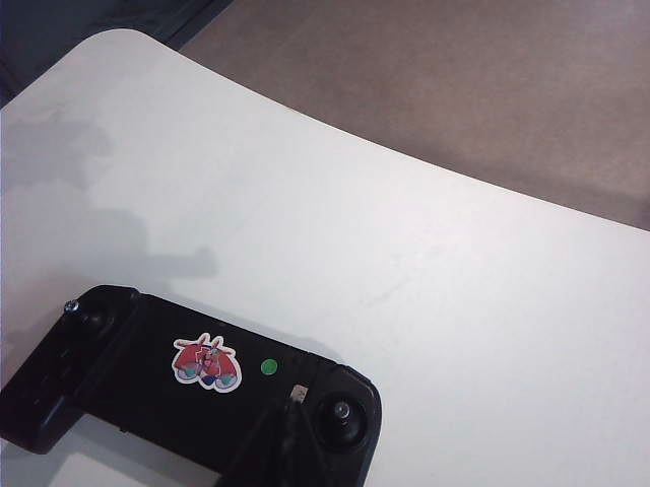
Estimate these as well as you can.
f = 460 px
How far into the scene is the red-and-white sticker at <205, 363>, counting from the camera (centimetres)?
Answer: Approximately 28.9 centimetres.
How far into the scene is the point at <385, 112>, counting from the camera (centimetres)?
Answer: Approximately 124.7 centimetres.
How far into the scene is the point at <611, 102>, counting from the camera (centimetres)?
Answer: Approximately 119.7 centimetres.
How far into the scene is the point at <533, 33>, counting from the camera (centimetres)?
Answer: Approximately 134.0 centimetres.
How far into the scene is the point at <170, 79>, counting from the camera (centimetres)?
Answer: Approximately 45.2 centimetres.
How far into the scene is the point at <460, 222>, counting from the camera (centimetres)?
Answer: Approximately 35.3 centimetres.
